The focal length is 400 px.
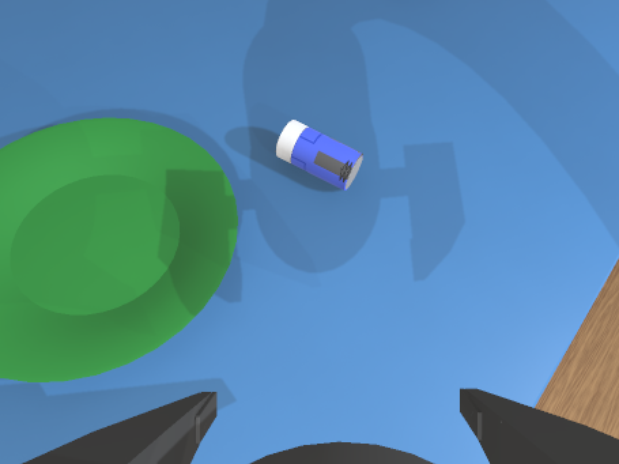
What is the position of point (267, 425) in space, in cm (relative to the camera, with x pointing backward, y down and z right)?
(-19.8, 9.3, -2.0)

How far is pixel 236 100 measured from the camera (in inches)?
11.53

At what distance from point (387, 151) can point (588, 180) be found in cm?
14.9

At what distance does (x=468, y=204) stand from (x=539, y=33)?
214 millimetres

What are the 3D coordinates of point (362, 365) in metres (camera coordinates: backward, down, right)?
(-0.213, 0.070, 0.029)

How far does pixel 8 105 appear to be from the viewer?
0.278 m

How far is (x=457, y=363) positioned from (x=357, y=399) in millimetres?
59

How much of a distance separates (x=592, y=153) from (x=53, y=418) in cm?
37.5

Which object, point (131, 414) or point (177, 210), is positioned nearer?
point (131, 414)

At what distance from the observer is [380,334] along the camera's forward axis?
221 millimetres

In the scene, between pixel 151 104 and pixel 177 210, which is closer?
pixel 177 210

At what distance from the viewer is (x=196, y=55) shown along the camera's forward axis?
31.1 centimetres

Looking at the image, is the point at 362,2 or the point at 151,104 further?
the point at 362,2

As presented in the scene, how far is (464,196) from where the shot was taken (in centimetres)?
26.6

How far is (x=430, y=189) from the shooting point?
0.267 metres

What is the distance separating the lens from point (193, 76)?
11.83 inches

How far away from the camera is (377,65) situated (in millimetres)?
319
